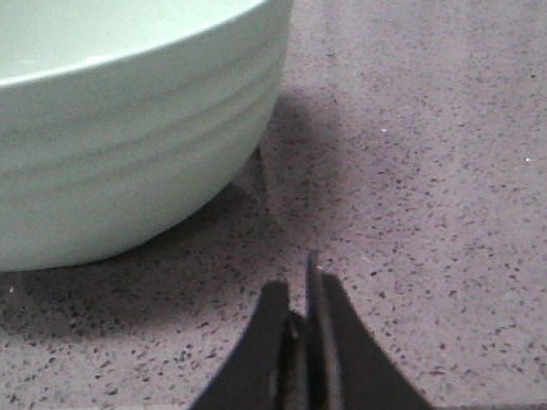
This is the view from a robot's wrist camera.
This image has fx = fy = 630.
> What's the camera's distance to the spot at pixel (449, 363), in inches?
roughly 7.5 inches
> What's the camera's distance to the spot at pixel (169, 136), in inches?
roughly 7.2 inches
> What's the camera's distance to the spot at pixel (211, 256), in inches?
roughly 9.6 inches
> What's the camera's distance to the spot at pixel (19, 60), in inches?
roughly 12.5 inches
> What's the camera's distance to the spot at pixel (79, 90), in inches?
roughly 6.1 inches
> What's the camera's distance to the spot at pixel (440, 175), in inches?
roughly 10.8 inches
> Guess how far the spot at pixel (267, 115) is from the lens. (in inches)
roughly 9.0 inches
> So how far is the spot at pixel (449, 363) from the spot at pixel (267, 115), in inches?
roughly 4.1 inches
